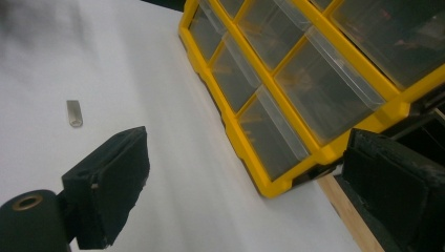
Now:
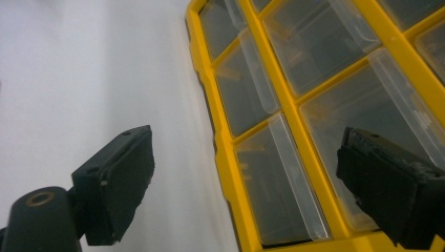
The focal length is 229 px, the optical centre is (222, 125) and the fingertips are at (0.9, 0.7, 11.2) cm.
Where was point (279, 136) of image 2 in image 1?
[265, 100]
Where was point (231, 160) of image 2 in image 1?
[237, 129]
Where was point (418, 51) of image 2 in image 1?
[333, 23]
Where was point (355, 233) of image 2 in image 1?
[322, 146]
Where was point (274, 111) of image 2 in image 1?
[258, 85]
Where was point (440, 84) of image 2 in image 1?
[348, 42]
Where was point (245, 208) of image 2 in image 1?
[254, 160]
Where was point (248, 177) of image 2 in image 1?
[253, 140]
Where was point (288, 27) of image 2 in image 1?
[258, 24]
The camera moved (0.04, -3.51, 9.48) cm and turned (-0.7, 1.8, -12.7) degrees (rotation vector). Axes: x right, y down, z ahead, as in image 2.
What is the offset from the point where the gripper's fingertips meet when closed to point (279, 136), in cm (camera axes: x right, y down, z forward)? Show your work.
In image 1: (265, 100)
Lens distortion: small
Without the rotation = (265, 100) rotated by (0.7, -1.8, 12.7) degrees = (262, 107)
Parallax in y = 107 - 136 = -29 px
Pixels from centre = 107 - 125 = -18 px
Depth = (focal length * move down - pixels from centre * move ahead) / parallax = (229 * (-3.51) - (-18) * 9.48) / (-29) = (-803.79 - (-170.64)) / (-29) = -633.15 / (-29) = 21.8 cm
Right of the camera = (x - centre x) * depth / focal length = (279 - 222) * 21.8 / 229 = 5.4 cm
Down from the camera = (y - centre y) * depth / focal length = (136 - 125) * 21.8 / 229 = 1.0 cm
Offset = (right, down, depth) - fingertips = (5.4, 1.0, 21.8) - (0.9, 0.7, 11.2) = (4.5, 0.3, 10.6) cm
Is that point where the fingertips would close? no
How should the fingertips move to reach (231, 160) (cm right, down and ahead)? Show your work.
In image 1: (237, 129)
Lens distortion: small
Without the rotation = (237, 129) rotated by (0.7, -1.8, 12.7) degrees = (229, 129)
Parallax in y = 129 - 160 = -31 px
Pixels from centre = 129 - 125 = 4 px
Depth = (focal length * move down - pixels from centre * move ahead) / parallax = (229 * (-3.51) - 4 * 9.48) / (-31) = (-803.79 - 37.92) / (-31) = -841.71 / (-31) = 27.2 cm
Right of the camera = (x - centre x) * depth / focal length = (231 - 222) * 27.2 / 229 = 1.1 cm
Down from the camera = (y - centre y) * depth / focal length = (160 - 125) * 27.2 / 229 = 4.2 cm
Offset = (right, down, depth) - fingertips = (1.1, 4.2, 27.2) - (0.9, 0.7, 11.2) = (0.2, 3.5, 16.0) cm
Is that point where the fingertips would close? no
